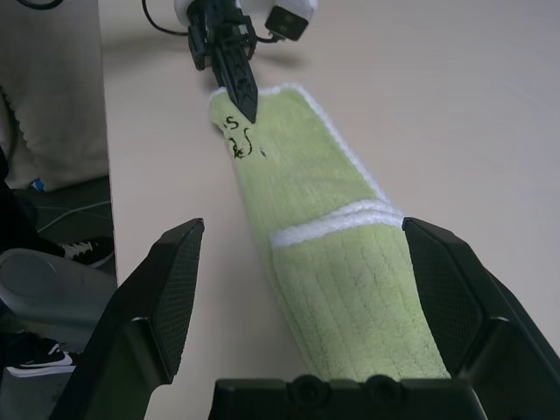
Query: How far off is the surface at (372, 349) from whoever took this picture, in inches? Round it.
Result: 8 in
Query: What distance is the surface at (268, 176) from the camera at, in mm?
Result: 305 mm
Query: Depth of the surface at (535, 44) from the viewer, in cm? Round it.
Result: 43 cm
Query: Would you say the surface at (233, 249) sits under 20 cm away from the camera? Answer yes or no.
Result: no
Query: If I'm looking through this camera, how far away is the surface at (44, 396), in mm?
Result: 872 mm
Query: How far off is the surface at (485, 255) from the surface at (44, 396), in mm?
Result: 1074 mm
